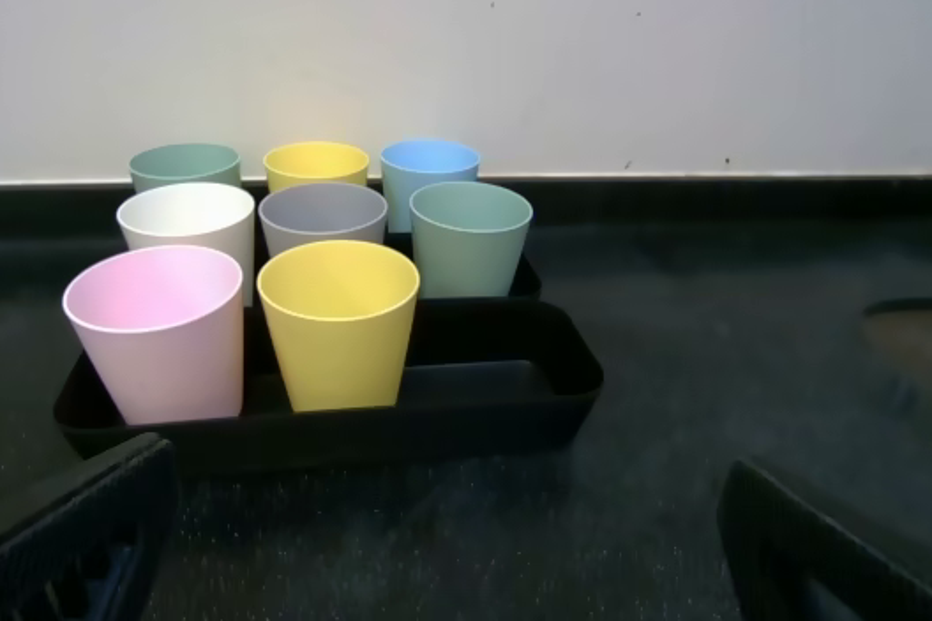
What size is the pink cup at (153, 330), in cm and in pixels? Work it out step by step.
Real size ~ 8.6 cm
Endpoints: (148, 247), (160, 423)
Size in the image = sqrt((160 - 148)**2 + (423 - 247)**2) = 176 px
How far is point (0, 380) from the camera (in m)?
0.329
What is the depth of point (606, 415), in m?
0.324
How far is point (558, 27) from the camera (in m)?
0.439
